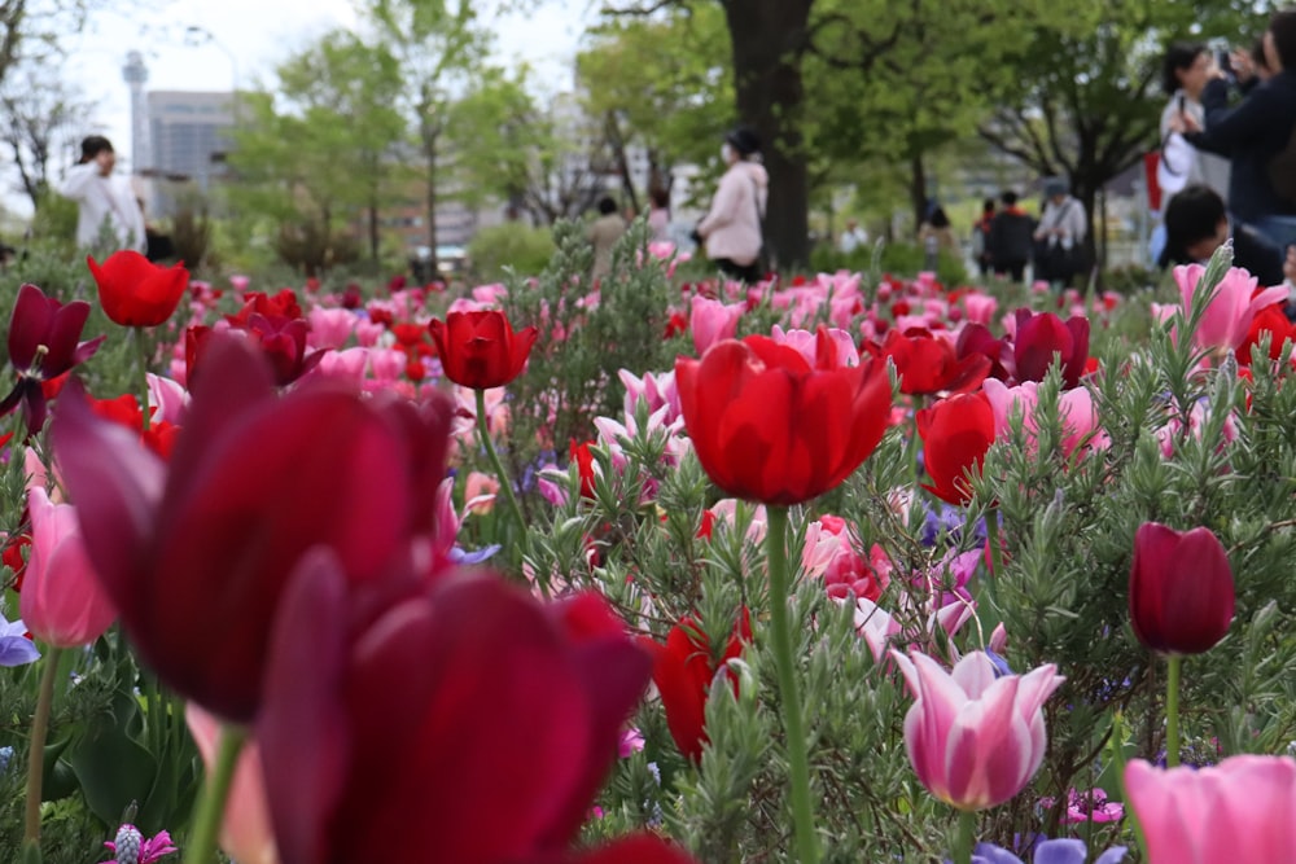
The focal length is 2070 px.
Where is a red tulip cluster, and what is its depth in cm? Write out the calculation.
Pixel: (782, 417)
Opposite edges: (681, 404), (885, 428)
Size in pixels = sqrt((885 - 681)**2 + (428 - 404)**2) = 205 px
True size ~ 7.5 cm
Depth = focal length * true size / size in pixels = 2070 * 7.5 / 205 = 75.7 cm
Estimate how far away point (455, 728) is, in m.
0.653
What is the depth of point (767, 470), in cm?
75.1
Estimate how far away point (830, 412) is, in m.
0.751
